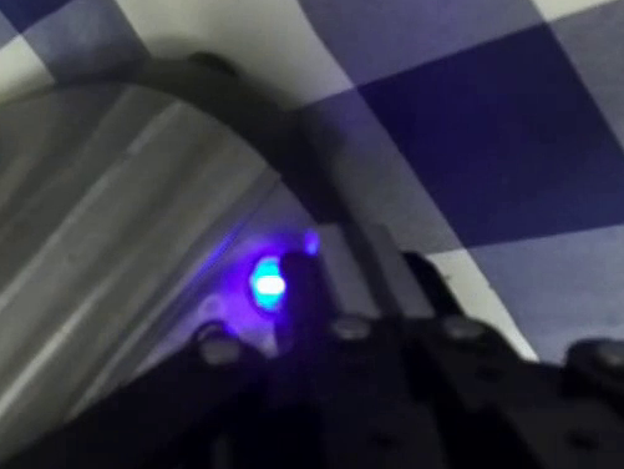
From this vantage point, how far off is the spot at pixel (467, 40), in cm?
approx. 17.5 centimeters

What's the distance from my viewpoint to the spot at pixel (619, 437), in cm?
approx. 10.7 centimeters

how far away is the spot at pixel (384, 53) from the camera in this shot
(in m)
approx. 0.185 meters

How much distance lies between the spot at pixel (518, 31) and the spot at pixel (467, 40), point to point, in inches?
approx. 0.4 inches

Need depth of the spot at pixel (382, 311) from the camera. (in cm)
approx. 14.2 centimeters

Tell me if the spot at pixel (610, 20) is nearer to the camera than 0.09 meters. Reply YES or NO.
NO

